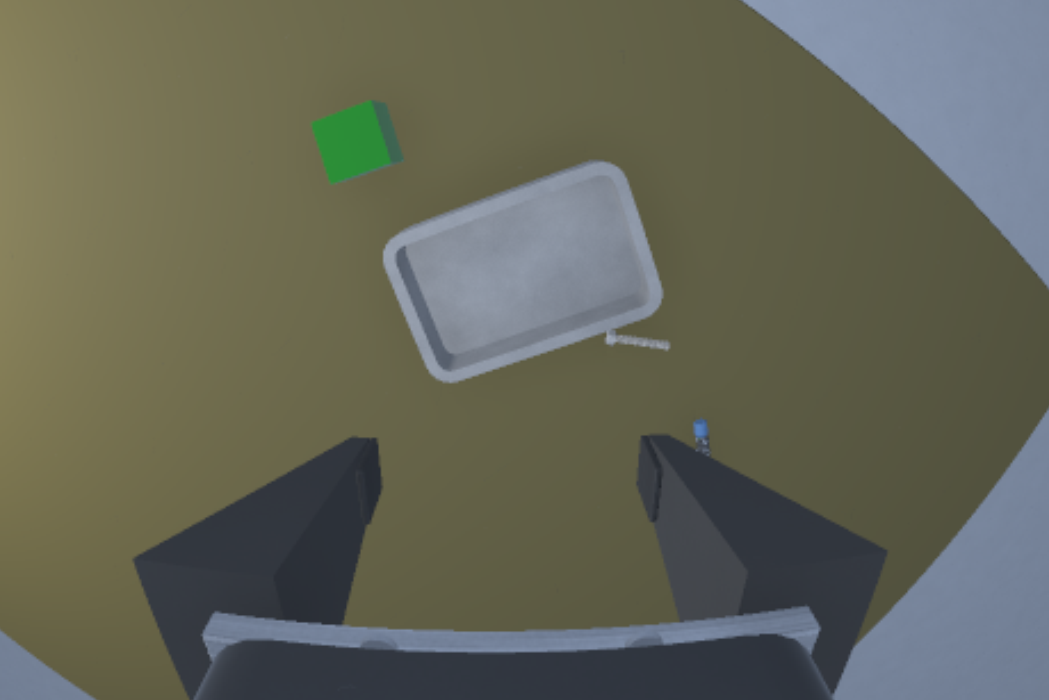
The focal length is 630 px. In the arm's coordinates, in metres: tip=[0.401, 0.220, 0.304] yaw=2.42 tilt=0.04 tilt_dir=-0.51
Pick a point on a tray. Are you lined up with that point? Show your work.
Tray: pixel (523, 272)
Going straight down, the gripper lands at: (522, 247)
Offset right in the picture: about 0.000 m
Offset up in the picture: about -0.017 m
Picture right, in the arm's axes = (cos(yaw), sin(yaw)) = (cos(2.42), sin(2.42)) = (-0.751, 0.661)
Picture up, in the arm's axes = (-sin(yaw), cos(yaw)) = (-0.661, -0.751)
Move = offset right * picture right + offset up * picture up = 0.000 * (-0.751, 0.661) + (-0.017) * (-0.661, -0.751) = (0.011, 0.013) m
New position = tip + move = (0.401, 0.220) + (0.011, 0.013) = (0.412, 0.233) m
Distance to move = sqrt(0.011^2 + 0.013^2) = 0.017 m
Lined up (within 0.02 m)? 0.017 < 0.02, so yes
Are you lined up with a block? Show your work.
Block: pixel (356, 142)
Going straight down, the gripper lands at: (522, 247)
Offset right in the picture: about -0.101 m
Offset up in the picture: about 0.074 m
Picture right, in the arm's axes = (cos(yaw), sin(yaw)) = (cos(2.42), sin(2.42)) = (-0.751, 0.661)
Picture up, in the arm's axes = (-sin(yaw), cos(yaw)) = (-0.661, -0.751)
Move = offset right * picture right + offset up * picture up = -0.101 * (-0.751, 0.661) + 0.074 * (-0.661, -0.751) = (0.027, -0.122) m
New position = tip + move = (0.401, 0.220) + (0.027, -0.122) = (0.428, 0.098) m
Distance to move = sqrt(0.027^2 + (-0.122)^2) = 0.125 m
Lined up (within 0.02 m)? 0.125 >= 0.02, so no
